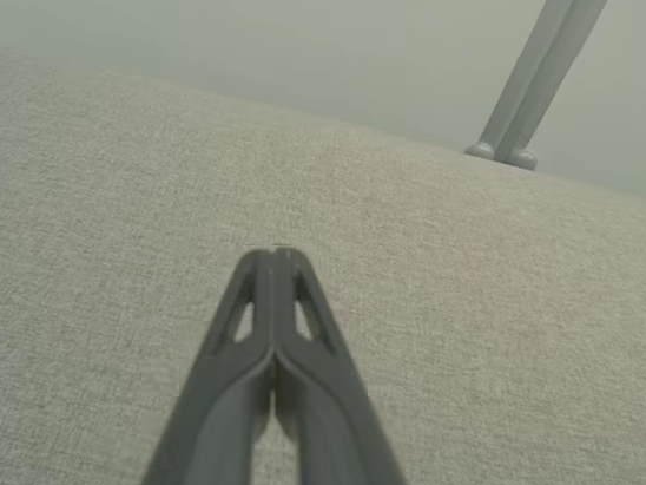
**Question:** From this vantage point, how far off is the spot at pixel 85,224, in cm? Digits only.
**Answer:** 25.4

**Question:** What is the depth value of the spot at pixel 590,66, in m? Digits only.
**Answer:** 0.711

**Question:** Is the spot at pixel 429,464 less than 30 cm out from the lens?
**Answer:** Yes.

